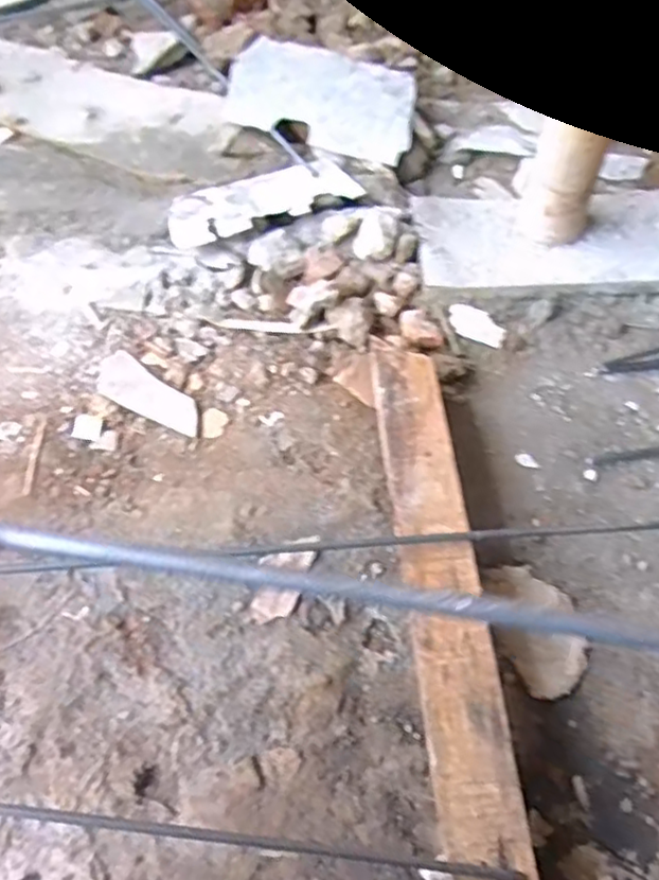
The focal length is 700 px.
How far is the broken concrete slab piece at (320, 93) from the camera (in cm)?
89.8
